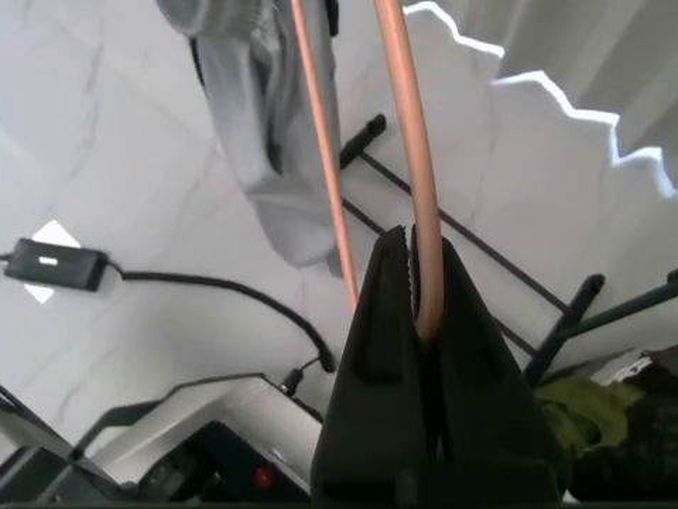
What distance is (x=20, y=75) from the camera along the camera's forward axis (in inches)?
56.48

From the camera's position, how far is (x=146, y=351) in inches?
44.00

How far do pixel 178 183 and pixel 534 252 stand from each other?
978 mm

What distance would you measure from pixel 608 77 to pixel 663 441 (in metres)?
0.91

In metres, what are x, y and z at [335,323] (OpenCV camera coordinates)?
(-0.005, 0.169, 1.127)

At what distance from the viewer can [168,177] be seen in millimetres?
1291

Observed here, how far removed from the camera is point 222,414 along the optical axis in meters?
0.84

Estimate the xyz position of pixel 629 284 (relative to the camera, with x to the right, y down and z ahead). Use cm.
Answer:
(75.2, 7.9, 111.8)

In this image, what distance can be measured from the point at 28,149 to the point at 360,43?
1012 millimetres

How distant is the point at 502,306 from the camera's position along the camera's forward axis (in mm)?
1114

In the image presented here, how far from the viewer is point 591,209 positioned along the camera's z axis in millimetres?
1193

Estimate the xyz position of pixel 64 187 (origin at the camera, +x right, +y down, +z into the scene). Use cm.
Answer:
(-74.5, -18.3, 128.9)

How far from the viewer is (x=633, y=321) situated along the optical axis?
108.7 centimetres

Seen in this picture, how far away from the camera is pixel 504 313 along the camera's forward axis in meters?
1.11

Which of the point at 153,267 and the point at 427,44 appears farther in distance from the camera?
the point at 427,44

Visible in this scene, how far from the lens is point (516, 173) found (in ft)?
4.07

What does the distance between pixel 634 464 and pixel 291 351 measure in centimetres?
81.7

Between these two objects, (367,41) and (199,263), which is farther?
(367,41)

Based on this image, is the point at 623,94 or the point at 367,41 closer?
the point at 623,94

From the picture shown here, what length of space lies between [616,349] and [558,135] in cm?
62.0

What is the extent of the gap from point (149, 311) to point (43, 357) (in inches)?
10.19
